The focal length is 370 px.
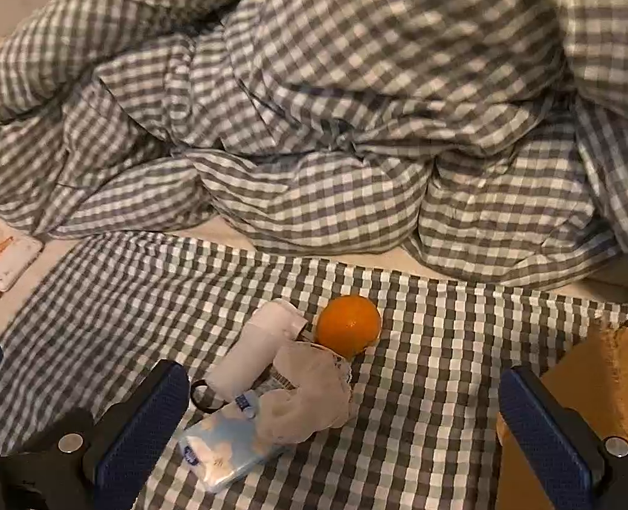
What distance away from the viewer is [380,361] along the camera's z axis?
307 mm

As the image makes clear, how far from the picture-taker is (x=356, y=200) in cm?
35.8

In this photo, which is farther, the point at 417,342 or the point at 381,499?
the point at 417,342

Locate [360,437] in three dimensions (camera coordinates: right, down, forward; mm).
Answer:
(33, 139, 260)

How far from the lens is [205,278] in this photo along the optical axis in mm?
395

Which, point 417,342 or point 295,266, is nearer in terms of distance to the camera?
point 417,342

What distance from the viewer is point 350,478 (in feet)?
0.779

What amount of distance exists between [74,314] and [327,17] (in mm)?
416

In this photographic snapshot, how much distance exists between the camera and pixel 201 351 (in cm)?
33.4

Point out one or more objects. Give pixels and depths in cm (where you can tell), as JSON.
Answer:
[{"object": "white bottle", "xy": [255, 353], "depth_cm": 29.6}, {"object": "black hair tie", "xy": [203, 395]}, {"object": "crumpled white tissue", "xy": [306, 395], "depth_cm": 25.2}, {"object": "light blue tissue pack", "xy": [228, 449], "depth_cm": 23.8}, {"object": "bunched checked duvet", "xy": [376, 92], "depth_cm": 28.8}, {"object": "white-and-orange box", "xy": [13, 263]}]

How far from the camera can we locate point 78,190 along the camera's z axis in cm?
43.7

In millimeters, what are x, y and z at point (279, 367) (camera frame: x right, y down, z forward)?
(-27, 85, 274)

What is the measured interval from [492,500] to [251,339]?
0.747 ft

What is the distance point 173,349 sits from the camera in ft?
1.097

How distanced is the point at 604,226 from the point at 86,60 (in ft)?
1.903

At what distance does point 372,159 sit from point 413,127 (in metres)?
0.072

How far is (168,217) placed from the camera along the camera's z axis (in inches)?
17.09

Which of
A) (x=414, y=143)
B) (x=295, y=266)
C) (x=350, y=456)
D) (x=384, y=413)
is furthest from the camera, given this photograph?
(x=295, y=266)
